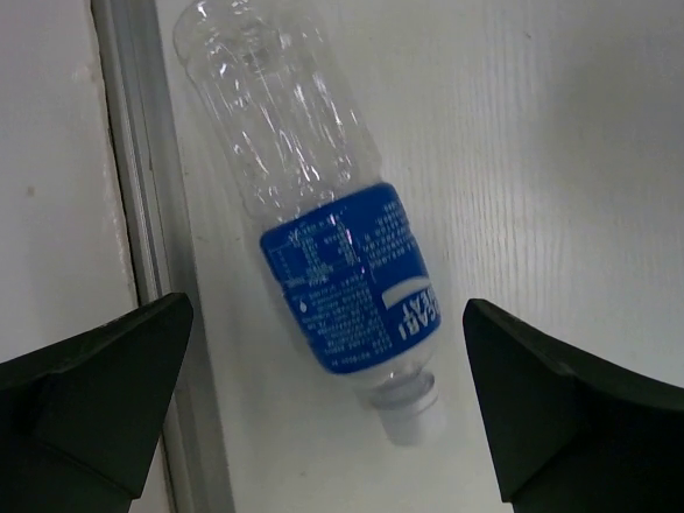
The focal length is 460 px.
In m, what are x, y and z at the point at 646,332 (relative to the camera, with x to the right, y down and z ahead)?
(0.162, 0.041, 0.240)

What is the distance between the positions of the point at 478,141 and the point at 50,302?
0.801ft

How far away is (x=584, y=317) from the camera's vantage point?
0.240 meters

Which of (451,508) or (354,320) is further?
(451,508)

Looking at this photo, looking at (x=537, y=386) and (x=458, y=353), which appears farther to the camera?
(x=458, y=353)

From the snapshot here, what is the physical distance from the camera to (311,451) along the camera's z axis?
0.252 m

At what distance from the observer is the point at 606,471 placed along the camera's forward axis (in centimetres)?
6.8

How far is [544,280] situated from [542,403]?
165 millimetres

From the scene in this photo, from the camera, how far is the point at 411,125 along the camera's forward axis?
23.6 centimetres

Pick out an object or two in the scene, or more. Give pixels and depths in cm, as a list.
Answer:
- bottle (333, 275): 18.1 cm

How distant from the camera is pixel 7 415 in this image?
2.73 inches

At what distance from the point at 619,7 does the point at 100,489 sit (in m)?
0.292

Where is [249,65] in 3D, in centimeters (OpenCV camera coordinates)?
(-4.7, -9.8, 23.5)

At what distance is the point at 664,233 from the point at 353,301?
0.176 metres

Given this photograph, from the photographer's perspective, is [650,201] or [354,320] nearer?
[354,320]

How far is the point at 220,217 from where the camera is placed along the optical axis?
24.0 cm

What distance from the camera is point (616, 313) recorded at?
9.43 inches

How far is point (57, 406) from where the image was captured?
82 millimetres
